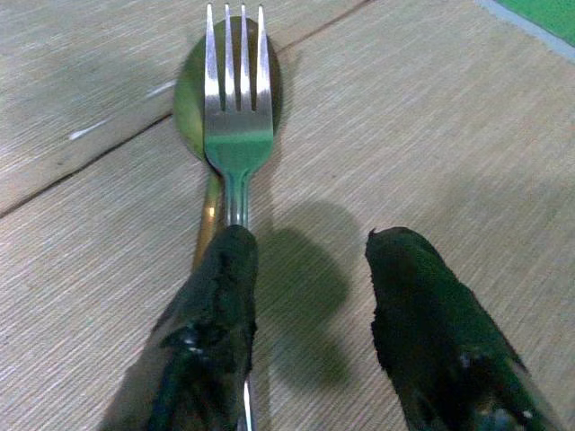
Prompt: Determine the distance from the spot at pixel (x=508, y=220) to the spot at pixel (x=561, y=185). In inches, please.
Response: 1.2 inches.

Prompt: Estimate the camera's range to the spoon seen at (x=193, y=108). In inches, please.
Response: 5.1 inches.

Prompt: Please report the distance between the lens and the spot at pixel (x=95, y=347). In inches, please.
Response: 3.9 inches.

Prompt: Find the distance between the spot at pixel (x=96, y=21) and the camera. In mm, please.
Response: 155 millimetres.

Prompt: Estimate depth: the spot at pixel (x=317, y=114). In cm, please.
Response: 14.3 centimetres.

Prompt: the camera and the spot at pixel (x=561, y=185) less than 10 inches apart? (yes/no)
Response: Yes.

